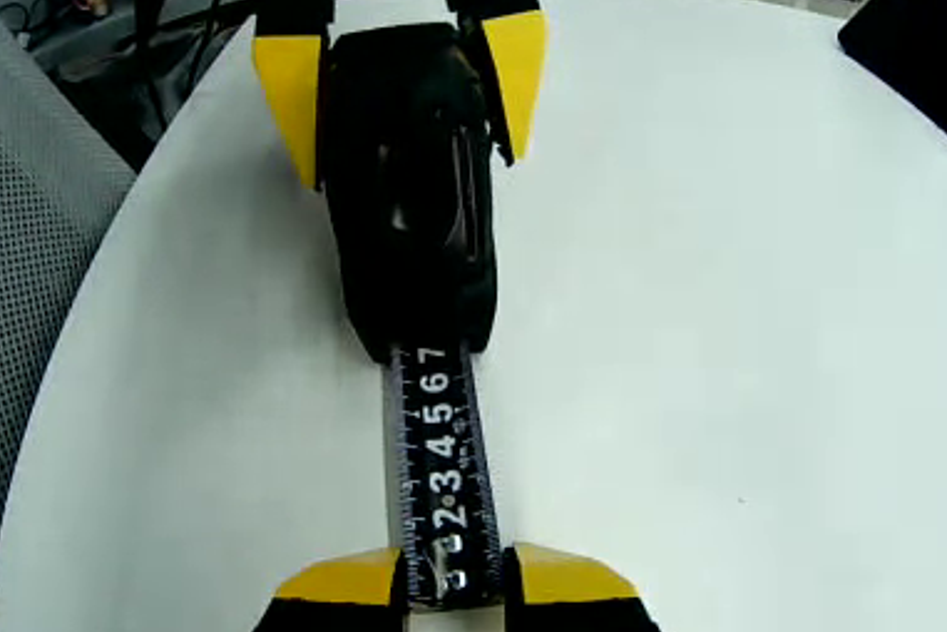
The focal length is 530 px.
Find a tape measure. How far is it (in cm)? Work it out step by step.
Location: (438, 451)
Edge pixels: (399, 480), (488, 470)
Span in pixels = sqrt((488 - 399)^2 + (480 - 470)^2) = 90 px
Physical span: about 2.3 cm
Depth = focal length * physical span / span in pixels = 530 * 2.3 / 90 = 13.5 cm
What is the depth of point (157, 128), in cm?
101.3
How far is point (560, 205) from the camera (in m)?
0.209
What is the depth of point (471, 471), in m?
0.131
